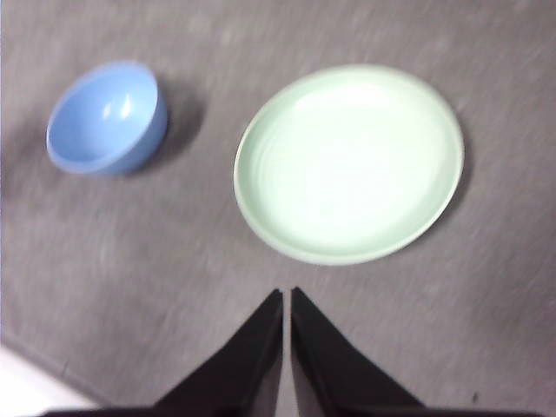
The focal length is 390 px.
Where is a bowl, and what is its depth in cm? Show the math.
Position in the image: (106, 119)
Edge pixels: (50, 115), (166, 120)
Apparent size = sqrt((166 - 50)^2 + (120 - 115)^2) = 116 px
Actual size ≈ 13.2 cm
Depth = focal length * actual size / apparent size = 390 * 13.2 / 116 = 44.4 cm
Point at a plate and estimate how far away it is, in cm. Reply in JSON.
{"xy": [348, 162], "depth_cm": 37.1}
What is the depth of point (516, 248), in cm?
30.3
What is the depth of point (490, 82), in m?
0.368
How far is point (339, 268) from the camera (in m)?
0.334
